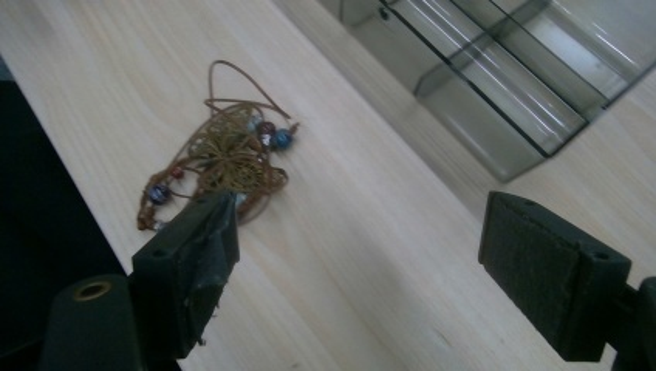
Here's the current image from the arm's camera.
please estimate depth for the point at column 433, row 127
175mm
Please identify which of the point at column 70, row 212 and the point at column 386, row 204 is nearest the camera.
the point at column 386, row 204
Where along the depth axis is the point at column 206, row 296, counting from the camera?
74mm
